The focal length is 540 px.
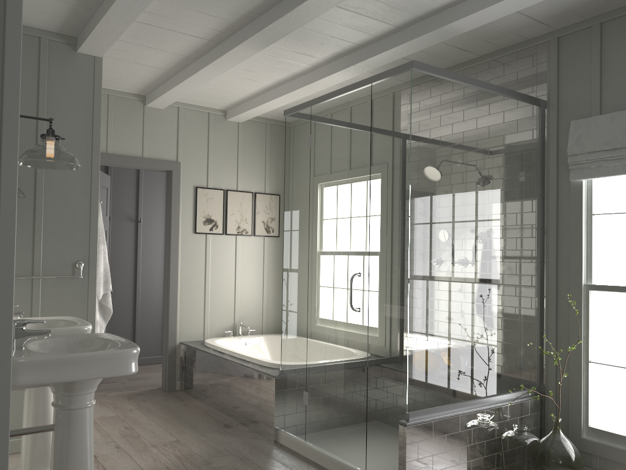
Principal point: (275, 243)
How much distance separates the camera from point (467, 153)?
312 cm

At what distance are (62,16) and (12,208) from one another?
2.03 metres

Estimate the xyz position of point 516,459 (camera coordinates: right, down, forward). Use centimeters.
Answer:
(136, 121, 303)

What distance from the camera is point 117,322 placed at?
6.20 m

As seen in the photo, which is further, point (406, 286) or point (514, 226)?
point (514, 226)

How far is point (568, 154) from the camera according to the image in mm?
3305

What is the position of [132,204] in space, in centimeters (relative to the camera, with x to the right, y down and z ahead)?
(-166, -45, 632)

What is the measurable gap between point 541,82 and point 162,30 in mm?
2510

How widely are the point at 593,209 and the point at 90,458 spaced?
3109mm

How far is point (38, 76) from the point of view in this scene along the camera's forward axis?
3.60 m

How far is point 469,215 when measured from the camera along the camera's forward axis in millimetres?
3125

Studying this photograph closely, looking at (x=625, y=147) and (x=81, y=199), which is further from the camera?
(x=81, y=199)

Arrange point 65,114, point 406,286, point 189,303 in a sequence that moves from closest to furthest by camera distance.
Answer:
point 406,286
point 65,114
point 189,303

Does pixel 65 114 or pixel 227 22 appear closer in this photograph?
pixel 227 22

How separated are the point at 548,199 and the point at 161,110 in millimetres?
3435

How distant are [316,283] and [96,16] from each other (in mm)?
2144

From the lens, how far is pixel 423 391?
290 cm

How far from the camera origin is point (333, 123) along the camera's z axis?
3425 mm

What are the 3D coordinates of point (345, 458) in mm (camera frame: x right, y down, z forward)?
(418, 1284, 3238)

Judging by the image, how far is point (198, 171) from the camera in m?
5.35

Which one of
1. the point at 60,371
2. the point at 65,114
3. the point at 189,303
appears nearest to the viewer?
the point at 60,371

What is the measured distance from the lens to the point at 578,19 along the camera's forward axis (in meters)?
3.29

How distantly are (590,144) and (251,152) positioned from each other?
3282mm
